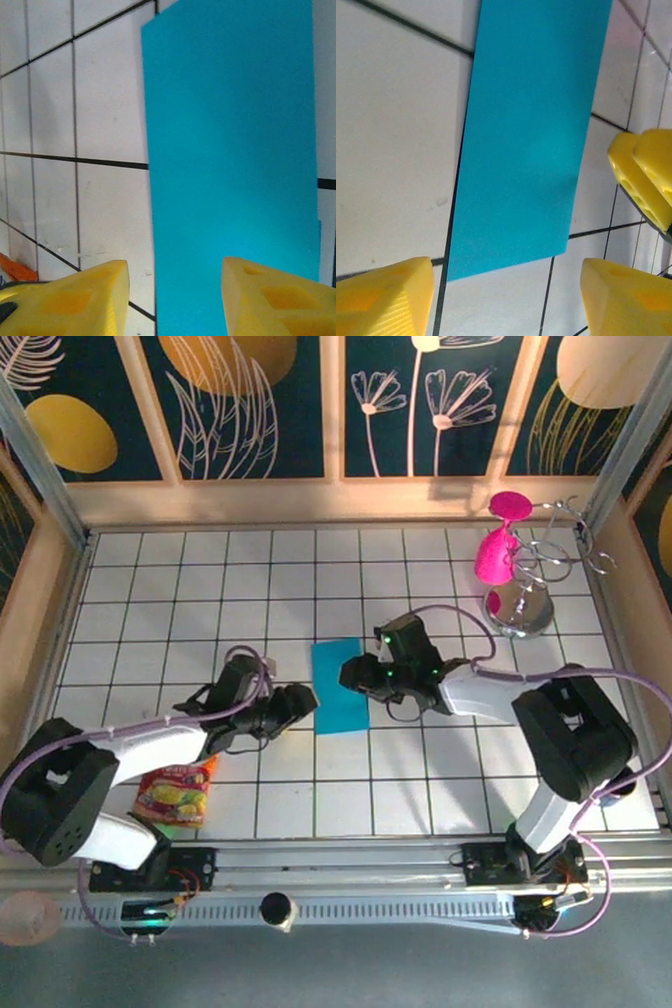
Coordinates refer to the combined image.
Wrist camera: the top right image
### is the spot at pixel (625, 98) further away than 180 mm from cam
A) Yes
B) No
A

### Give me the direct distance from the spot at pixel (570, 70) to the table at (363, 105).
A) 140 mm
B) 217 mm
A

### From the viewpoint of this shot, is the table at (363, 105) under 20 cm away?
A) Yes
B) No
A

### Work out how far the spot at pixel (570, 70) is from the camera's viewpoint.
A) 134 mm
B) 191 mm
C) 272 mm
B

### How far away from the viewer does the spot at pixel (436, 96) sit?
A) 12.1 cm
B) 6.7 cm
A

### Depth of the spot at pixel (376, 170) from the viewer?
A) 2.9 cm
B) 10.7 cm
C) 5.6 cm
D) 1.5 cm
B

